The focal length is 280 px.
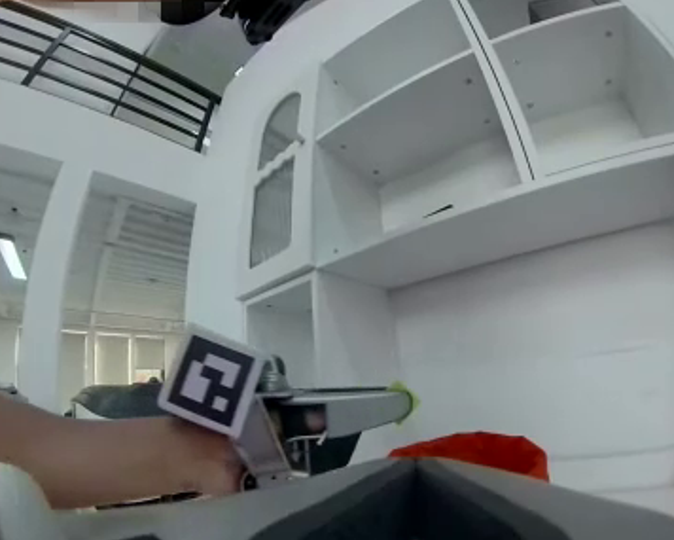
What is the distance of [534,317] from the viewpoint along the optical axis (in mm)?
424

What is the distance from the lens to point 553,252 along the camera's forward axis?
42.2 centimetres

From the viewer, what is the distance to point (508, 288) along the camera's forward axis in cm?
47.2

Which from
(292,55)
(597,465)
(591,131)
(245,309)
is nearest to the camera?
(597,465)

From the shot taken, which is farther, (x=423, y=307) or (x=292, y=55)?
(x=292, y=55)

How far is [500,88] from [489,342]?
17.15 inches

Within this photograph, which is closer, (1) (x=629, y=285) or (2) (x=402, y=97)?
(1) (x=629, y=285)

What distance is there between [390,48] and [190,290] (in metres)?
1.67

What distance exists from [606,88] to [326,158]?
0.60 metres

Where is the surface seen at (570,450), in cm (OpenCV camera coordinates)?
(38.2, 30.8, 31.8)

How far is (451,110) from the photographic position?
52.0cm

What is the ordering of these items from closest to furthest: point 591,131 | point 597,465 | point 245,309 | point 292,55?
point 597,465 < point 591,131 < point 245,309 < point 292,55

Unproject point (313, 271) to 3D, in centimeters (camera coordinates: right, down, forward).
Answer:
(-4.3, 0.3, 53.7)

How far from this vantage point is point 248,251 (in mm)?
711

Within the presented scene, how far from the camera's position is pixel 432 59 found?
668 millimetres

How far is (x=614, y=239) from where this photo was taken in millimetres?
343

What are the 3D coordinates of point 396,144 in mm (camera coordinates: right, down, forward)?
(123, -286, 627)

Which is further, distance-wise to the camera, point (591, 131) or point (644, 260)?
point (591, 131)

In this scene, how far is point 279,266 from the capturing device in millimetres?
596

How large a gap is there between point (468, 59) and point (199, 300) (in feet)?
5.35

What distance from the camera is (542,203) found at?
0.30 metres

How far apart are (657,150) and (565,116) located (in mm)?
370

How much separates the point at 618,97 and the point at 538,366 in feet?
1.90
